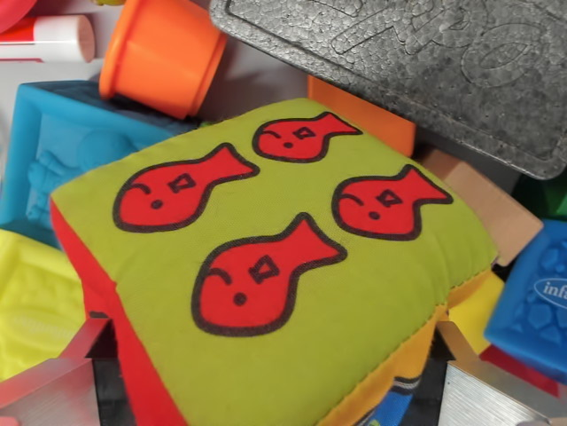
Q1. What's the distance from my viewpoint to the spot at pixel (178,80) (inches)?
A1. 6.4 in.

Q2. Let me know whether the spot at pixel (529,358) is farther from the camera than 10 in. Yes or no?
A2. No.

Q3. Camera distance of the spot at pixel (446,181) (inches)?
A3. 6.5 in.

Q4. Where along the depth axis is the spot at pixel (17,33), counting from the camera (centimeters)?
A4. 18.1 cm.

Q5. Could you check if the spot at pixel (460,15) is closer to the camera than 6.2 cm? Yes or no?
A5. No.

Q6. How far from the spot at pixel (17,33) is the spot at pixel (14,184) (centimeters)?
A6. 6.7 cm.

